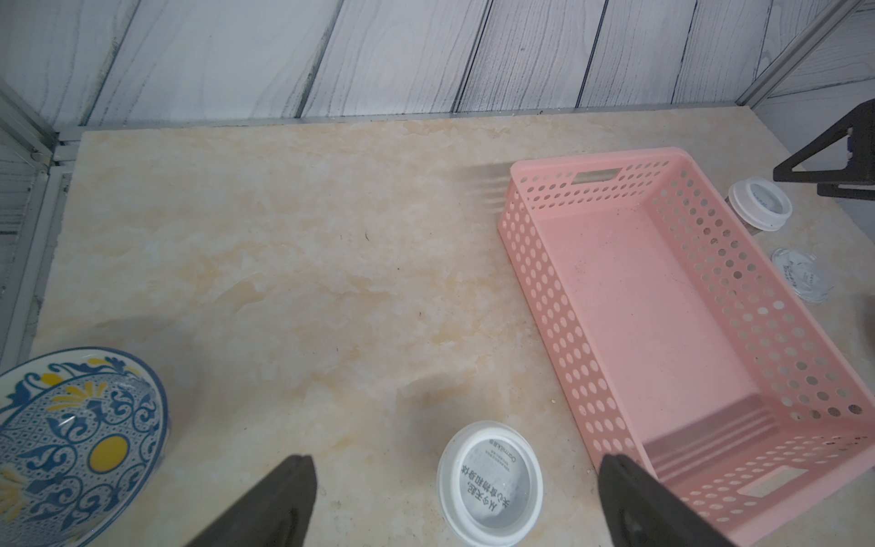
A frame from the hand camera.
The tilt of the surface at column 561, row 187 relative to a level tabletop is 82°.
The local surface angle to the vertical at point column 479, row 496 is 82°.
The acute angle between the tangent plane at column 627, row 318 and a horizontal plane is 0°.
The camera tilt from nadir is 31°.
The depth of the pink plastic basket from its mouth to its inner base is 7.5 centimetres.
